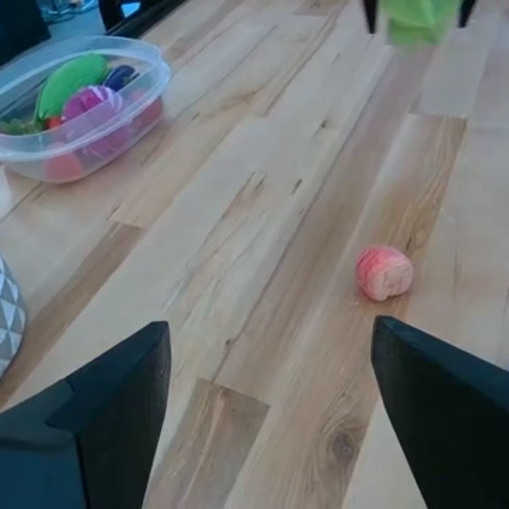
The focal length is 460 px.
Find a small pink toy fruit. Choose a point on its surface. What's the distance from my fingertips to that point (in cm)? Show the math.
Where the fingertips would meet: at (269, 339), depth ≈ 11.0 cm
Small pink toy fruit: at (383, 263), depth ≈ 23.1 cm
Ahead = object depth - fingertip depth = 23.1 - 11.0 = 12.1 cm
Right of the fingertips ≈ 6.9 cm
Down from the fingertips ≈ -1.7 cm
Total distance = √(ahead² + right² + down²) = √(12.1² + 6.9² + (-1.7)²) = 14.0 cm
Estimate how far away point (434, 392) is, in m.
0.078
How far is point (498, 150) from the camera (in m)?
0.307
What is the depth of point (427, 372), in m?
0.080
